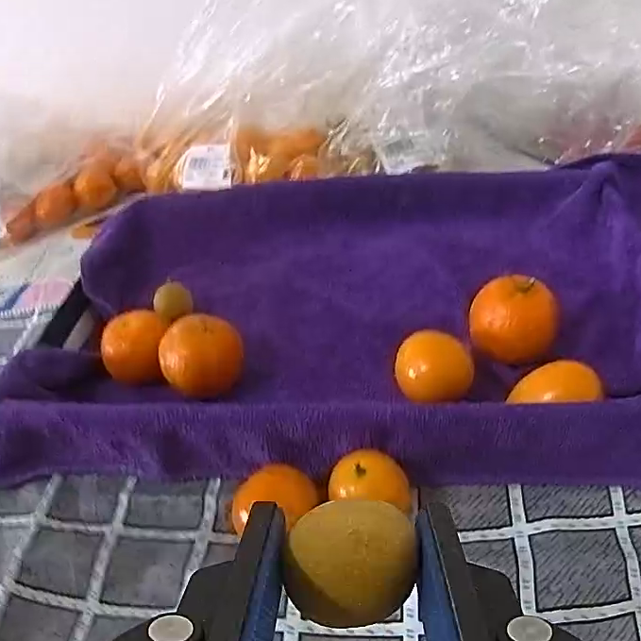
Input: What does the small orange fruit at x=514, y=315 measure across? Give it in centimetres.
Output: 4 centimetres
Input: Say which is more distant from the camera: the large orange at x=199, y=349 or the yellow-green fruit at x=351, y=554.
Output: the large orange
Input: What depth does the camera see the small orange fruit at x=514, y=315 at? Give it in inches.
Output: 10 inches
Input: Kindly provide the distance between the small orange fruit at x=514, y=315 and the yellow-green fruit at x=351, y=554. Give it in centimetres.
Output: 18 centimetres
